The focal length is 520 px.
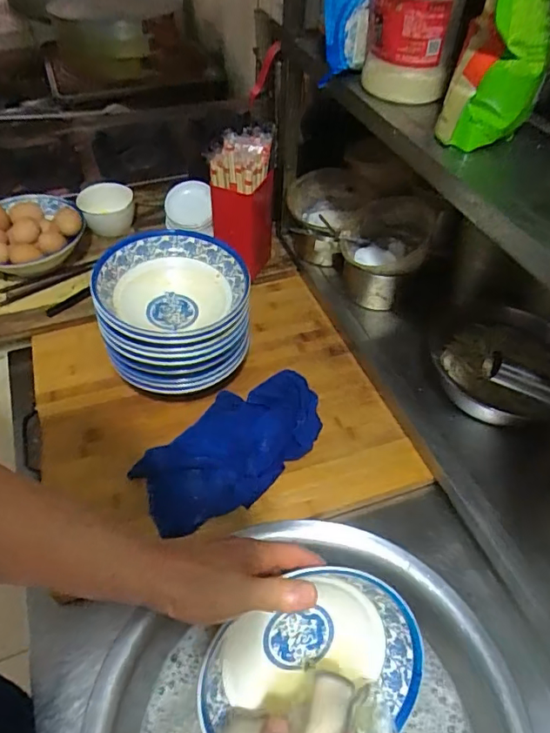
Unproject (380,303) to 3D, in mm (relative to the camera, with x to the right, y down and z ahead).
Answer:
(172, -103, 842)

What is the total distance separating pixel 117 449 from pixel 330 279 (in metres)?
0.47

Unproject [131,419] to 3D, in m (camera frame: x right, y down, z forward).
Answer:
(-0.201, 0.074, 0.728)

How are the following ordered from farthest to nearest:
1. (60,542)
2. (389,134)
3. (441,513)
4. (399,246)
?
1. (399,246)
2. (441,513)
3. (389,134)
4. (60,542)

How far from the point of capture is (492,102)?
0.53m

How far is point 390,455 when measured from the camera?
0.69 meters

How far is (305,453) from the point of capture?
2.252ft

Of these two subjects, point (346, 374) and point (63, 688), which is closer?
point (63, 688)

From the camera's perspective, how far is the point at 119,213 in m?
1.00

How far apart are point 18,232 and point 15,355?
22.2 centimetres

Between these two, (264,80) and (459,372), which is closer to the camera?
(459,372)

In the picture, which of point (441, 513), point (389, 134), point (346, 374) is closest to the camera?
point (389, 134)

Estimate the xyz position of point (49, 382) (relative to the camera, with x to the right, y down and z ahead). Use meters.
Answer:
(-0.345, 0.025, 0.790)

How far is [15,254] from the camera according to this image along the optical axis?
89.1 centimetres

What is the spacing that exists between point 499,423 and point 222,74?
2002 millimetres

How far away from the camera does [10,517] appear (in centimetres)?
36.7

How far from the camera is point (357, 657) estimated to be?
539mm

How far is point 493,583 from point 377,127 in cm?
55.7

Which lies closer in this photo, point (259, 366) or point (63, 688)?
point (63, 688)

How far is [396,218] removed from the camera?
2.880ft

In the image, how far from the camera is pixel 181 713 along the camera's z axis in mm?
479

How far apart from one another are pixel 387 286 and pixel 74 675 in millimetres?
653

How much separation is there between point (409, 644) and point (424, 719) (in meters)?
0.08
